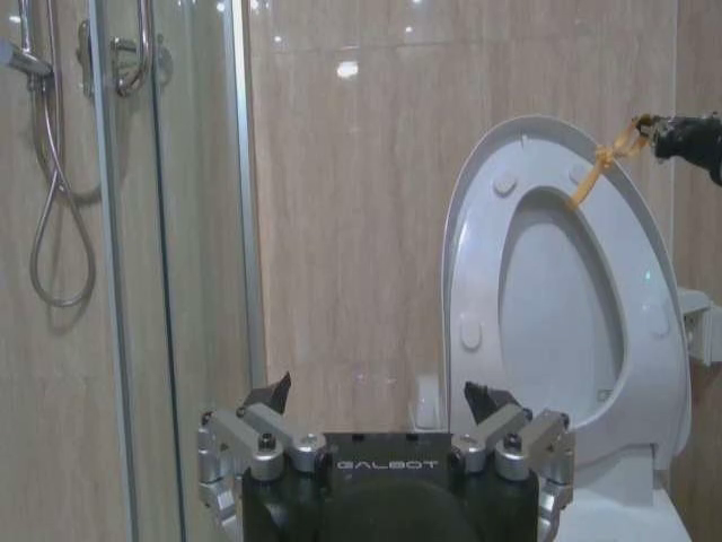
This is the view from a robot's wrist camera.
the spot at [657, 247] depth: 611 millimeters
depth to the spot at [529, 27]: 881 millimeters
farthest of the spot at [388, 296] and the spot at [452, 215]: the spot at [388, 296]
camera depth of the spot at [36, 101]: 937 millimeters
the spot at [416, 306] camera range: 959 millimeters
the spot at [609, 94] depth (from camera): 898 millimeters
